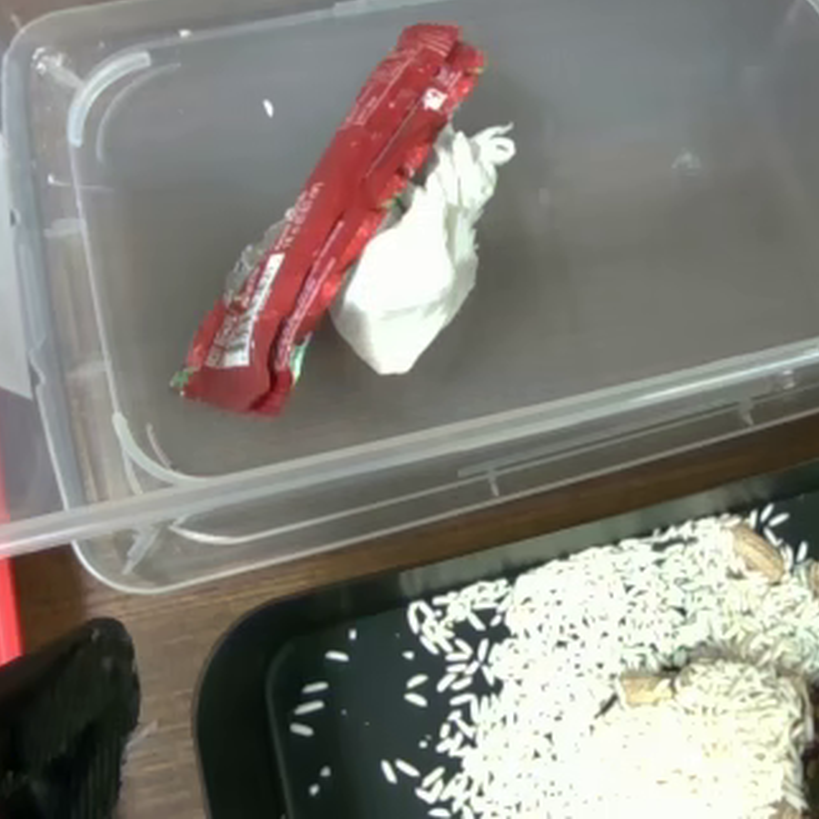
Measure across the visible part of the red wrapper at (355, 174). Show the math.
Real size ≈ 13.1 cm
Edge pixels: (216, 406), (445, 26)
Apparent size = sqrt((445 - 216)^2 + (406 - 26)^2) = 444 px
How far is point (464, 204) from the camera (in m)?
0.239
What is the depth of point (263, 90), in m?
0.272
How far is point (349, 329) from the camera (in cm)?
22.5
